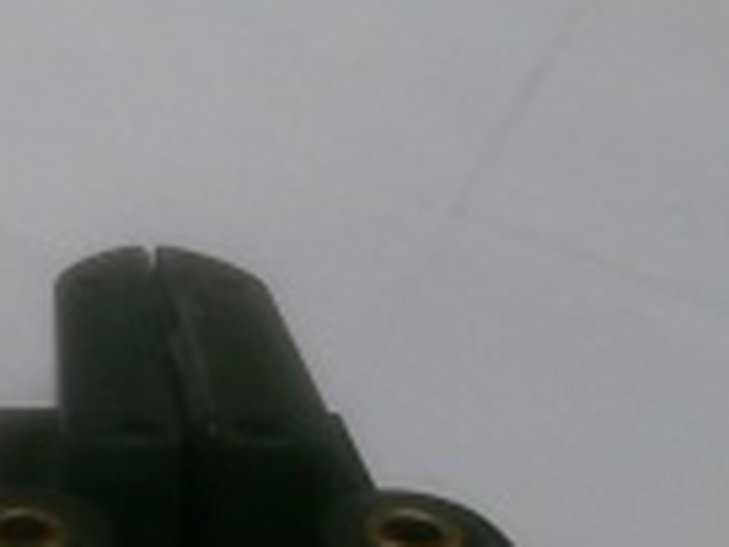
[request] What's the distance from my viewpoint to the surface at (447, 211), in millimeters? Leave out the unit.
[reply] 196
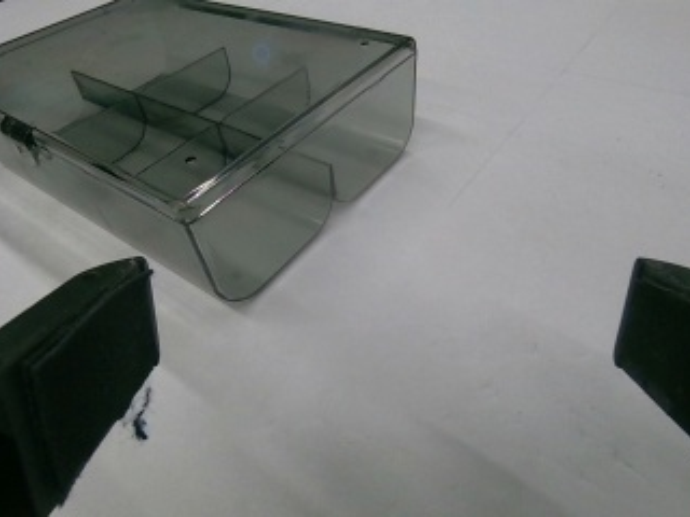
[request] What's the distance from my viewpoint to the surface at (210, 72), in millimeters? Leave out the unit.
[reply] 252
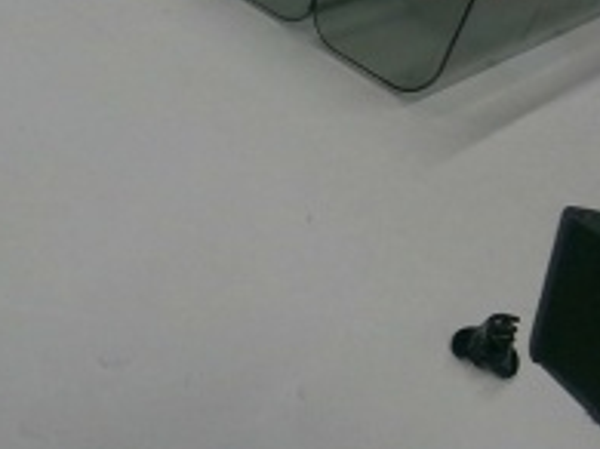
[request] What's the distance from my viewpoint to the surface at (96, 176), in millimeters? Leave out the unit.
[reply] 192
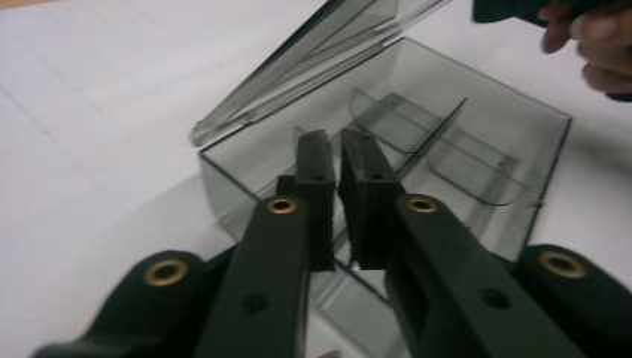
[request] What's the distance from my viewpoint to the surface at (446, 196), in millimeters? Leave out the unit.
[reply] 199
